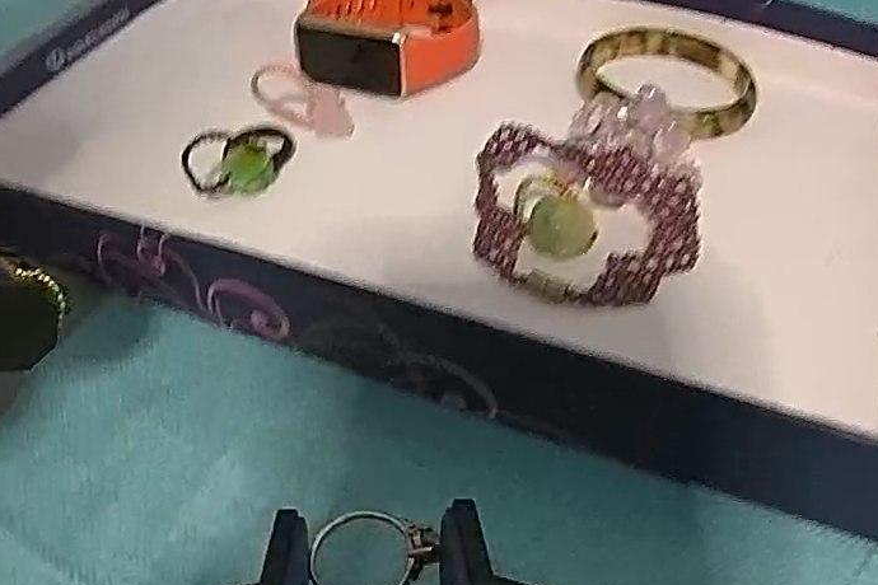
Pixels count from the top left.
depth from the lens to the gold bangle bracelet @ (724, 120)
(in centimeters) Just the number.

21.7

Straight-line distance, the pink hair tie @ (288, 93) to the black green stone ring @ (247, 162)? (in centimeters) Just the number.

5.5

